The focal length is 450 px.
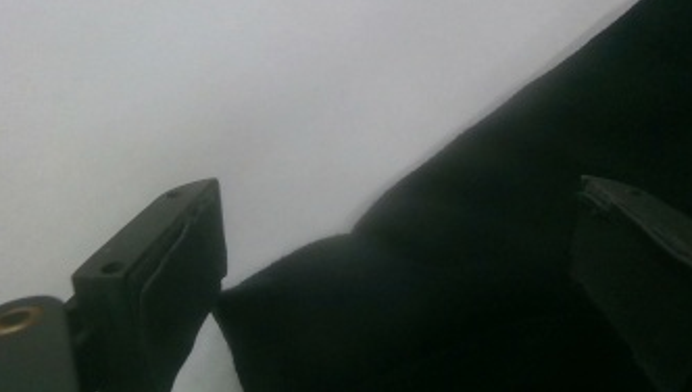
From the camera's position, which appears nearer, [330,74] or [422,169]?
[422,169]

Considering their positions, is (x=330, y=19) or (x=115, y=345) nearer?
(x=115, y=345)

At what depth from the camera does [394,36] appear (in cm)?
18.6

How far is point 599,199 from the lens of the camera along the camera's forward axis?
0.09m

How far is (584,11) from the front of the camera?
0.19 meters

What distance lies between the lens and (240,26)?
0.19 metres

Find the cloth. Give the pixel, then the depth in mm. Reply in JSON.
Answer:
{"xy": [495, 270], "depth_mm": 109}

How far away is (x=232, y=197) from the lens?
148 millimetres

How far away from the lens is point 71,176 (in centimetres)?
15.2

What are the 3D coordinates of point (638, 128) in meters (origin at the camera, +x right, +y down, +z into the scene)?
(0.103, -0.024, 0.155)

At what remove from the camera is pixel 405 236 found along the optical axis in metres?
0.12

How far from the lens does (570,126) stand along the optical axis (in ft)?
0.51

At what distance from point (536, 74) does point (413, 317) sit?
122mm

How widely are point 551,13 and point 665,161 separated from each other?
0.276ft

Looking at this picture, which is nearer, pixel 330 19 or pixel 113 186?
pixel 113 186

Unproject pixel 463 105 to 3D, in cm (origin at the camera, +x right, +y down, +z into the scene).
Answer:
(4.4, -3.4, 16.6)

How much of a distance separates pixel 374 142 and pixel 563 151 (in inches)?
2.47

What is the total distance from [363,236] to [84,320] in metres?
0.08
